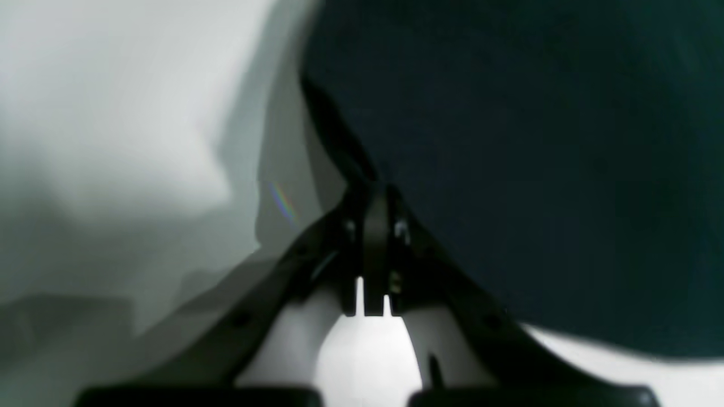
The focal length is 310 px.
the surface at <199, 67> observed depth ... 13.0 cm
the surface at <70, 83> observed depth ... 11.6 cm
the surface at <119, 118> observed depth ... 12.1 cm
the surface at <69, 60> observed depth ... 11.6 cm
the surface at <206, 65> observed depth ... 13.1 cm
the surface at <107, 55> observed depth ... 12.0 cm
